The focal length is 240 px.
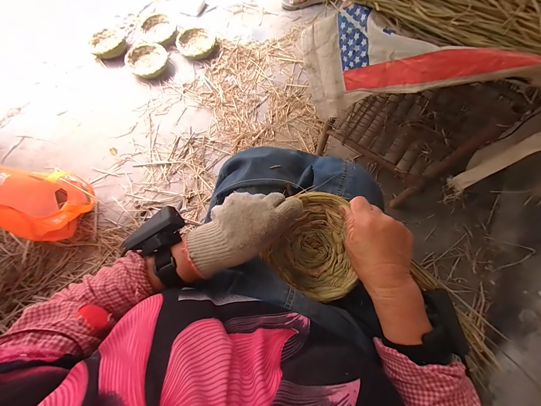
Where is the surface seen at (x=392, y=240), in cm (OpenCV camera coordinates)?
(14.4, 4.5, 28.0)

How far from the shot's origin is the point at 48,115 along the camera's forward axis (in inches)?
41.06

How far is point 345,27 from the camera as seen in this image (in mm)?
532

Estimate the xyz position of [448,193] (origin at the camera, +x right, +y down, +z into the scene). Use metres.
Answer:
(0.480, -0.026, 0.637)

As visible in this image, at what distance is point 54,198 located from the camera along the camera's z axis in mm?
936

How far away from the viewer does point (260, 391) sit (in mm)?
190

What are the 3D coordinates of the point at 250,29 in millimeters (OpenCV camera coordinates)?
(-105, -898, 1216)

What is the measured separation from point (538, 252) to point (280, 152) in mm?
829

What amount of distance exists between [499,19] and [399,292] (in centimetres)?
54.1

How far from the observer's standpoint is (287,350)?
23.3 cm

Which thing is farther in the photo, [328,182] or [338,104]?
[338,104]

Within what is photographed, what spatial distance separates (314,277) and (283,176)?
19.4cm

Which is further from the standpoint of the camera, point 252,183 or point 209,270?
point 252,183

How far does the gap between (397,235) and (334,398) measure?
18.4cm

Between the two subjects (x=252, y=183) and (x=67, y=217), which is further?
(x=67, y=217)

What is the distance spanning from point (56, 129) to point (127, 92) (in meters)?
0.34

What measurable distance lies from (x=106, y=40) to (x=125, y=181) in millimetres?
786

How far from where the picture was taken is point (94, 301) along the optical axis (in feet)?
0.89

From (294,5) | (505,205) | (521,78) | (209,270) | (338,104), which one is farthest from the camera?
(294,5)

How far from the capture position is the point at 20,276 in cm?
80.1

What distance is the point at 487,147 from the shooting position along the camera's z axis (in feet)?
1.96

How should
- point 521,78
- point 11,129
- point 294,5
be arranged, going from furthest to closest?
point 294,5 → point 11,129 → point 521,78

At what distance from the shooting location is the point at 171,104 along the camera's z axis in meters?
1.07
